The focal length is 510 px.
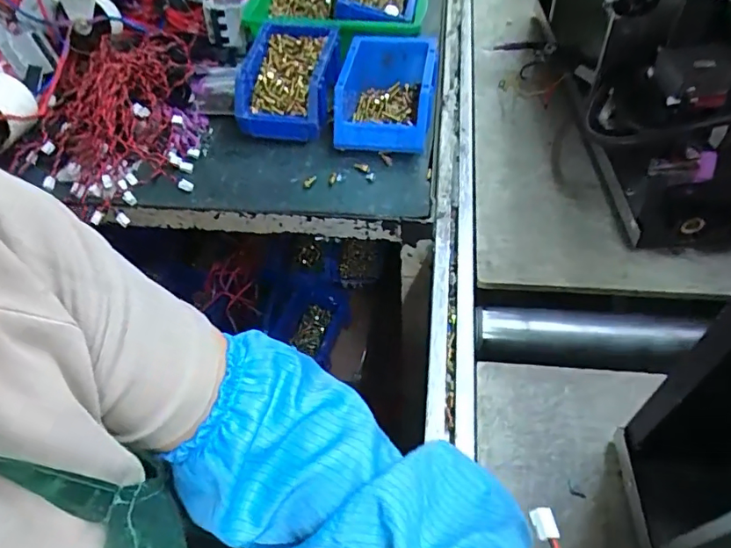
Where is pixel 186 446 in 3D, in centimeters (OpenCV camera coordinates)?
(-9.4, 9.0, 26.4)

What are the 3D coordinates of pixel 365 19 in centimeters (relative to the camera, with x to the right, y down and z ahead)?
(0.1, -33.5, 66.5)

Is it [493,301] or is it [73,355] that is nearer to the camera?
[73,355]

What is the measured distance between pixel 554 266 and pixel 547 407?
157 mm

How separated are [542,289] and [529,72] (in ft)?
1.321

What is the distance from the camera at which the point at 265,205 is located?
56.6 cm

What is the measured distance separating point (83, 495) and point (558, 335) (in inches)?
16.92

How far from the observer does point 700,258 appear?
0.501 meters

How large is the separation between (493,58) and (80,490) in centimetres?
75.1

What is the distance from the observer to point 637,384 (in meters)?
0.433

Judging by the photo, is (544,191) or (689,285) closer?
(689,285)

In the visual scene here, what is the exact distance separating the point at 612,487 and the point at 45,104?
0.782 meters

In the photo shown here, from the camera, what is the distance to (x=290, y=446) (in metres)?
0.297

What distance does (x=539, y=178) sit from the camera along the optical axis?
0.597 m

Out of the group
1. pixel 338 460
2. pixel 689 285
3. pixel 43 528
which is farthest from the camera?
pixel 689 285

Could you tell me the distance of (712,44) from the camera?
495 mm

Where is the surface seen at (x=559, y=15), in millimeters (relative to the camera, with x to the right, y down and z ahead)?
(333, -444, 867)

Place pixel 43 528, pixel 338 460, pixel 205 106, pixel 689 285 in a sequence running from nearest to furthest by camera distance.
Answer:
1. pixel 43 528
2. pixel 338 460
3. pixel 689 285
4. pixel 205 106

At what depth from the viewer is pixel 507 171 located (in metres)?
0.611

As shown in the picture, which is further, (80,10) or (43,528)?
(80,10)

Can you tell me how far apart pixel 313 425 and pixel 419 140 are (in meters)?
0.391

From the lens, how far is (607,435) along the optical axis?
412 millimetres

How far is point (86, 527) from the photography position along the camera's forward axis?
0.200 metres
